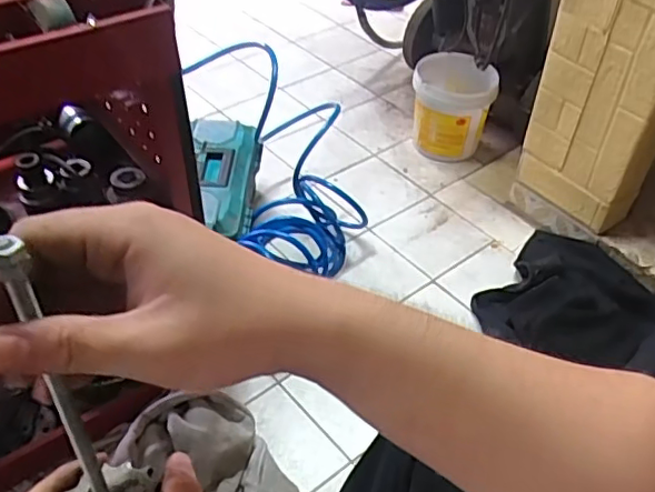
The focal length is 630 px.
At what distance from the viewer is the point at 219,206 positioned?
4.076 ft

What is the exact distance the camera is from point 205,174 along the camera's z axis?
1.33 metres

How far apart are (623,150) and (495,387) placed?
1.10 metres

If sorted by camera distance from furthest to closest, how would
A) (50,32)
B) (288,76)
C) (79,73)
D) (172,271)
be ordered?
(288,76) > (79,73) > (50,32) > (172,271)

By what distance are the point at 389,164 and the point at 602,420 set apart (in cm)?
139.6

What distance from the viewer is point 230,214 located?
4.033 feet

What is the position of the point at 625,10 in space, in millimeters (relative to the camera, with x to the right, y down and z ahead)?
(531, -419, 1125)

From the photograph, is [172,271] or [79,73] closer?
[172,271]

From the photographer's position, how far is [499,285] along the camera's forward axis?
1327mm

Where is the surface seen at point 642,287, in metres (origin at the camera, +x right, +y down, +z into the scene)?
(0.657, 0.086, 1.282)

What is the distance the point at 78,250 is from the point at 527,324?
1.03m

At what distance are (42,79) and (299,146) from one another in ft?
2.63

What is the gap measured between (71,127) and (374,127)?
3.145ft

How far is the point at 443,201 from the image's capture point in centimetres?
156.1

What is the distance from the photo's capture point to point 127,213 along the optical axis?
0.888 ft

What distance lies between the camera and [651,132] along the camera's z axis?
3.964 feet

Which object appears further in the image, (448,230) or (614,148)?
(448,230)

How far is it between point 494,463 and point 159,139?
2.188 feet

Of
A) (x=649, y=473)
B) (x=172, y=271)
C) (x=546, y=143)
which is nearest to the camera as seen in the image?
(x=172, y=271)

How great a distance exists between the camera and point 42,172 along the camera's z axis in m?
0.88

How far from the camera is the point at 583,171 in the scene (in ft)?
4.36

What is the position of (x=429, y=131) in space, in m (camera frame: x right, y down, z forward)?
(0.262, -0.291, 1.621)

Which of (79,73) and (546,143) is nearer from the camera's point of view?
(79,73)
